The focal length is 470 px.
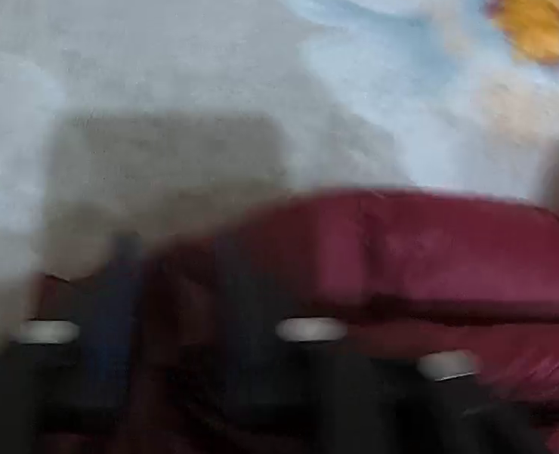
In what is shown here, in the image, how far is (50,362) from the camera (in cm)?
7.0

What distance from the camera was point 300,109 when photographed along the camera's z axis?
17.3 centimetres

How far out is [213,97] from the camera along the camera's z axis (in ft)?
0.55

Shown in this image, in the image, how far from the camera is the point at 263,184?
164mm

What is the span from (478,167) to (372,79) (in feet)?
0.19

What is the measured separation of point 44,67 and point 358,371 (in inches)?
6.39

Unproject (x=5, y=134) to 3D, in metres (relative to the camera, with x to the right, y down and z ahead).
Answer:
(-0.104, -0.032, 0.152)

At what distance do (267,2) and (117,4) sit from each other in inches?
2.55

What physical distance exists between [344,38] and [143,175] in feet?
0.33

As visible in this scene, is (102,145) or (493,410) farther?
(102,145)

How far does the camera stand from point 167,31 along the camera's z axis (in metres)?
0.17

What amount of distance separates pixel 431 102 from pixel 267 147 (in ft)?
0.24

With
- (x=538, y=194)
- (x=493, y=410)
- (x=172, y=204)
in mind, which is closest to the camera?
(x=493, y=410)

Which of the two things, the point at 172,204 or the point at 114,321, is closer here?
the point at 114,321

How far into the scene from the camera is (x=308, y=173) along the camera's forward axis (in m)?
0.17

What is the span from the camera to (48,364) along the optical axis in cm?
7.0

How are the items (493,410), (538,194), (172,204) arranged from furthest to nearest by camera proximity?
(538,194), (172,204), (493,410)

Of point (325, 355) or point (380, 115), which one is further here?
point (380, 115)

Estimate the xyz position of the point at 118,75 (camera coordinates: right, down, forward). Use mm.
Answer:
(-61, -58, 165)

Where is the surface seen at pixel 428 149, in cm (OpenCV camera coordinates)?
(6.0, -2.8, 17.7)

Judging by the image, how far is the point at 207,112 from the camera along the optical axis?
16.7 cm

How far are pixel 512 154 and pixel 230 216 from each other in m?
0.12

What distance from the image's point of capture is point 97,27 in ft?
0.55
